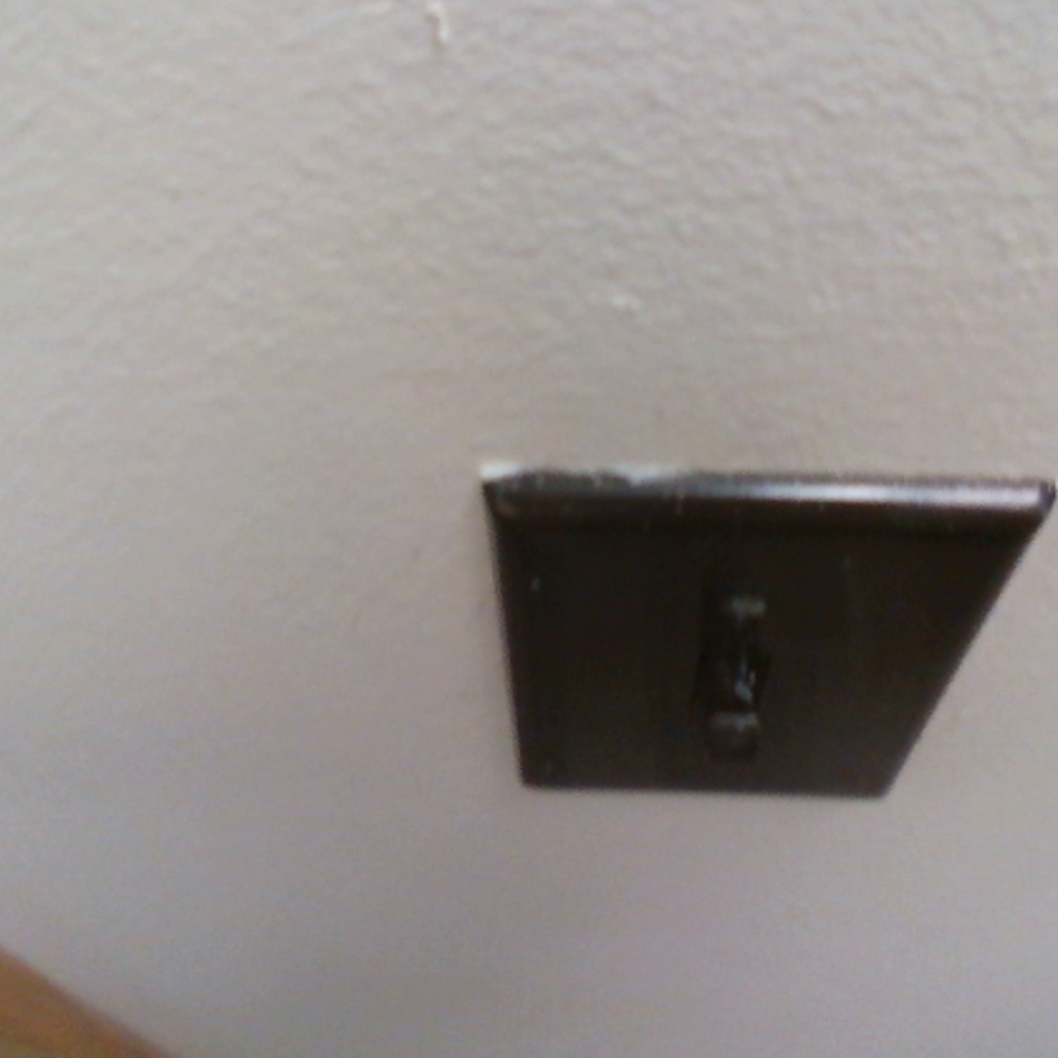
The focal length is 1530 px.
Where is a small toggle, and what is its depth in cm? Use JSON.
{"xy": [738, 683], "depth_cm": 22.3}
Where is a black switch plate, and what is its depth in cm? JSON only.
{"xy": [614, 655], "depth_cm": 22.5}
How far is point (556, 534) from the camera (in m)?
0.20
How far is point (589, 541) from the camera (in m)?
0.20
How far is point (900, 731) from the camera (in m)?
0.24
